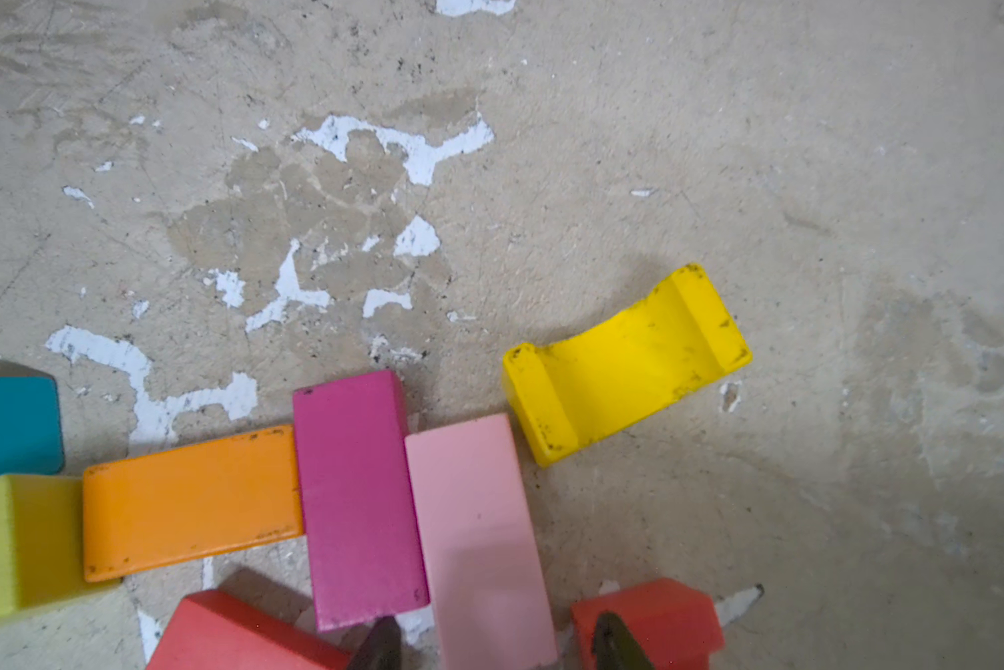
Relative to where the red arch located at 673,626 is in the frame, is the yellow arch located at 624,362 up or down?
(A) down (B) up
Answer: B
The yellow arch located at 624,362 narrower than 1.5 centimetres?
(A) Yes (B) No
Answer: B
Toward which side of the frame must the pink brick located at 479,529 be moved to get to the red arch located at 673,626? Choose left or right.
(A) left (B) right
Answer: B
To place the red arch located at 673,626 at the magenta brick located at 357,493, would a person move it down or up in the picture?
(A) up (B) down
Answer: A
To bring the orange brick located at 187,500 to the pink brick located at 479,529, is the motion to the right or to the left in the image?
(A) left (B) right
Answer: B
